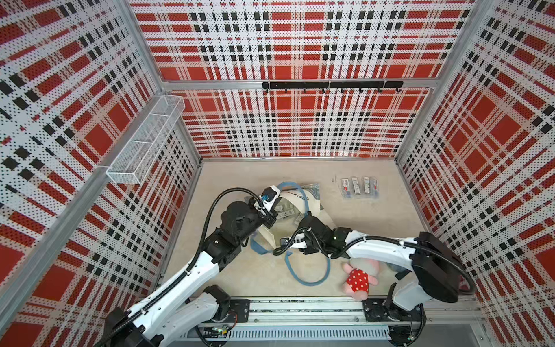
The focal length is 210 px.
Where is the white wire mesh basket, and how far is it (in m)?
(131, 166), 0.694 m
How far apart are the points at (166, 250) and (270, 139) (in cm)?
74.3
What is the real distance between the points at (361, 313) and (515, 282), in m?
0.470
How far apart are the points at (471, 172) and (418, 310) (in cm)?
53.3
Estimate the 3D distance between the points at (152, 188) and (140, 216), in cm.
12.5
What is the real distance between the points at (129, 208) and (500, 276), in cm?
126.1
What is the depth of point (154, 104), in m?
0.845
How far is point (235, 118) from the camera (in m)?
1.073
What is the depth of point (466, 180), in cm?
80.1
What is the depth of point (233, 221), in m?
0.519
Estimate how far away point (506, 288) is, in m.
0.662
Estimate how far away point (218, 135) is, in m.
1.155
